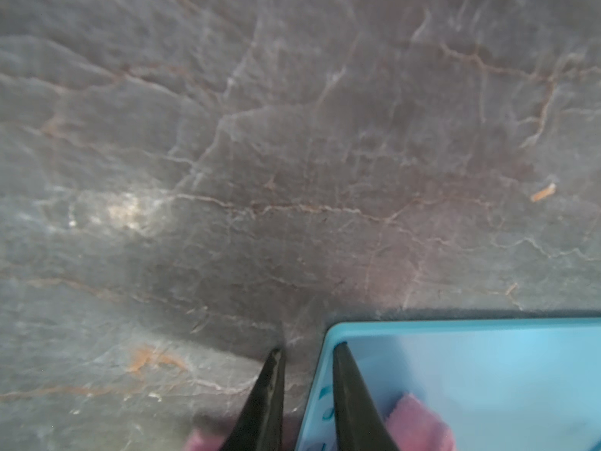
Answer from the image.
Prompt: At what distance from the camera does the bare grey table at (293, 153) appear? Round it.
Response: 6 centimetres

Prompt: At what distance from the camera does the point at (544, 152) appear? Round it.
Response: 8 centimetres

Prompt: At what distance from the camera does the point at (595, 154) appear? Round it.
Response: 8 centimetres

